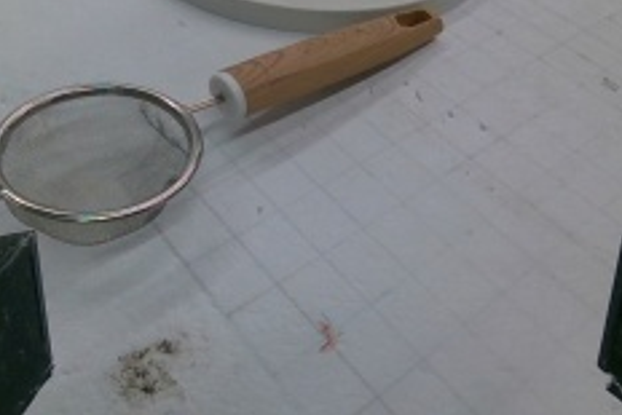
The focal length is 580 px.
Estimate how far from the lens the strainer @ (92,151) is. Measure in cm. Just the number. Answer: 22.2
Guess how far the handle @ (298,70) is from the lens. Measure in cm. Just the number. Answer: 22.6
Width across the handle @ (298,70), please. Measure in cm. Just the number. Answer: 2.0
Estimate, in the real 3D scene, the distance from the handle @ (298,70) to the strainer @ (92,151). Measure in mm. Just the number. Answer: 85
